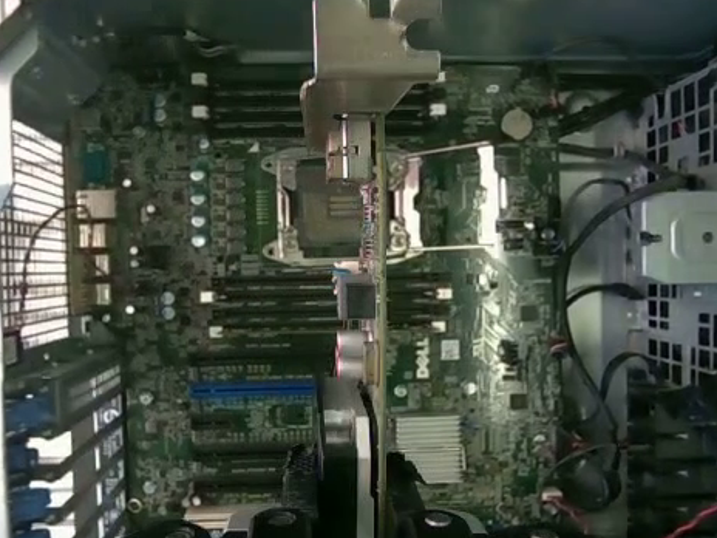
1. The surface at (346, 167) and the surface at (84, 25): which one is nearer to the camera?
The surface at (346, 167) is nearer.
2. Let me know the depth of the surface at (175, 212).
Roughly 38.4 cm from the viewpoint.
3. How far is the surface at (193, 192) from me, looking through this camera?
38.5 cm or so.
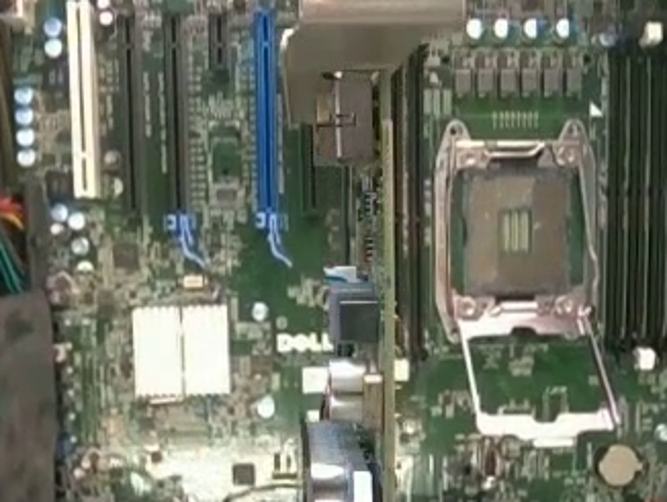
4. Let me know the depth of the surface at (273, 439).
Roughly 37.9 cm from the viewpoint.
5. How far is the surface at (457, 226) from me, looking through this camera?
38.0 cm or so.
